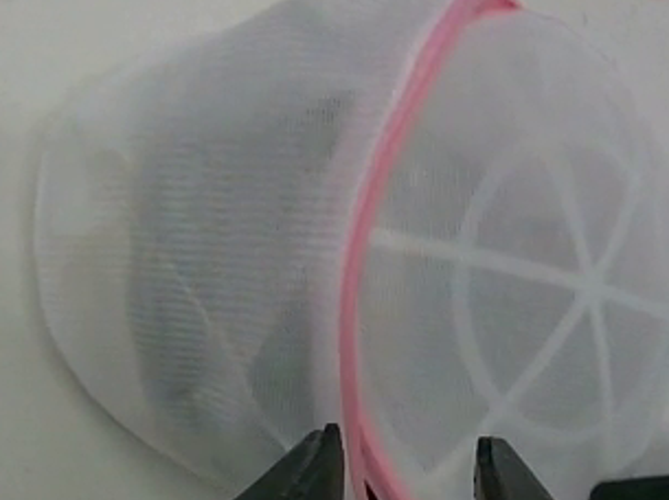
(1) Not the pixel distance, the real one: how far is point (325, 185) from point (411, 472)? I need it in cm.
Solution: 7.1 cm
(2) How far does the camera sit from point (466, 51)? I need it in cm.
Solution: 22.7 cm
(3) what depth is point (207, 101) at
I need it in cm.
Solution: 23.1 cm
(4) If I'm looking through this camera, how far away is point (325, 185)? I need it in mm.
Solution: 195 mm
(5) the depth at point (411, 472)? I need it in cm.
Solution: 20.2 cm
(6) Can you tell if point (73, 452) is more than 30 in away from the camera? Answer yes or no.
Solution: No
